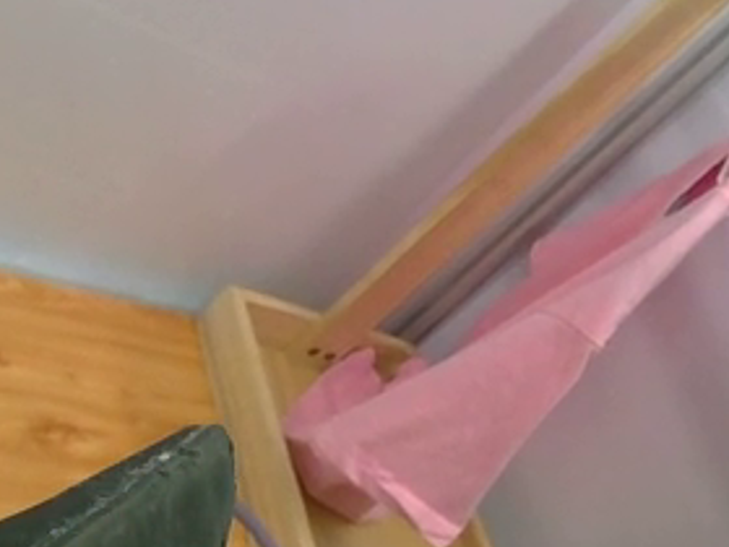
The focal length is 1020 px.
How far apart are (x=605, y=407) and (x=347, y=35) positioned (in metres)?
0.397

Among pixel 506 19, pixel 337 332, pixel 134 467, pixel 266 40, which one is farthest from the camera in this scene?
pixel 337 332

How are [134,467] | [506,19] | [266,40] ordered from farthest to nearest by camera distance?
1. [506,19]
2. [266,40]
3. [134,467]

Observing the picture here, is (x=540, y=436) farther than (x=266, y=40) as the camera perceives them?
Yes

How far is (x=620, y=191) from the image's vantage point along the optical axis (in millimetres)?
928

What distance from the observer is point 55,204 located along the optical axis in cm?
84.6

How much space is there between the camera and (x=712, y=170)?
680 mm

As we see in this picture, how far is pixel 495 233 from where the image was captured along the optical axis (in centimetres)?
99.9

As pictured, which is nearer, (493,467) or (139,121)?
(493,467)

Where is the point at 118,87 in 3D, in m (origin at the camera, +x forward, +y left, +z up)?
(0.780, 0.173, 0.133)

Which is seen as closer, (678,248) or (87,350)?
(678,248)

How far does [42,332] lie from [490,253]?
419 millimetres

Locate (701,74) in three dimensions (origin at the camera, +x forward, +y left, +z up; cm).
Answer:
(88.6, -30.1, 17.9)

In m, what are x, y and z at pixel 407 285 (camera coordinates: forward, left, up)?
(0.972, -0.043, -0.012)

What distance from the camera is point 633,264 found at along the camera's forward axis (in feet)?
1.958

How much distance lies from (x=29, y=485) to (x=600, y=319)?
1.344ft

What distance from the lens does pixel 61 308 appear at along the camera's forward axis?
865 millimetres

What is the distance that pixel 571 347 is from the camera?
60.3cm

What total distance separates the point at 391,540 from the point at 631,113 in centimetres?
44.6

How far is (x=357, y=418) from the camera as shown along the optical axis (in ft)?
2.240

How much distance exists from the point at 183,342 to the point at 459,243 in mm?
261

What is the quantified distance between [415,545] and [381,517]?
53 millimetres

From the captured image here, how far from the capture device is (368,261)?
1030 mm
